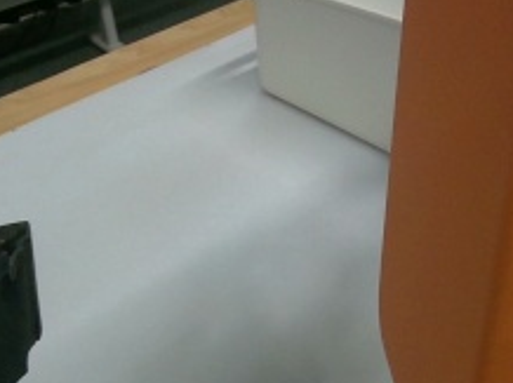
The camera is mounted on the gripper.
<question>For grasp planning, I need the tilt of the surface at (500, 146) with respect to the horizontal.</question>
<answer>88 degrees</answer>
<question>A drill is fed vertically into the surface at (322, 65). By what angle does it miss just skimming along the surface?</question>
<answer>4 degrees</answer>
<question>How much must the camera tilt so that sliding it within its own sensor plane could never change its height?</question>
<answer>49 degrees</answer>
